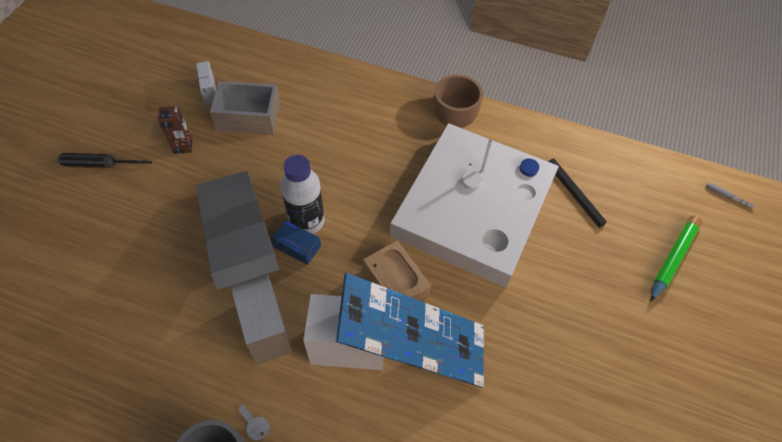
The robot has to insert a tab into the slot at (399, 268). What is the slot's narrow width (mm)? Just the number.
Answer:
25
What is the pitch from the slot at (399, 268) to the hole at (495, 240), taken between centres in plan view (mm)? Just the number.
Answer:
124
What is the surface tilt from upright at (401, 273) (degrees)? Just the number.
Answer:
90
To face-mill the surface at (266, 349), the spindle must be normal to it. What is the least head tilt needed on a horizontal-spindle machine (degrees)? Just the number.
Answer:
0
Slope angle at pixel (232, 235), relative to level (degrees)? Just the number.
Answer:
23
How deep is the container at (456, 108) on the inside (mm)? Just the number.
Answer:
36
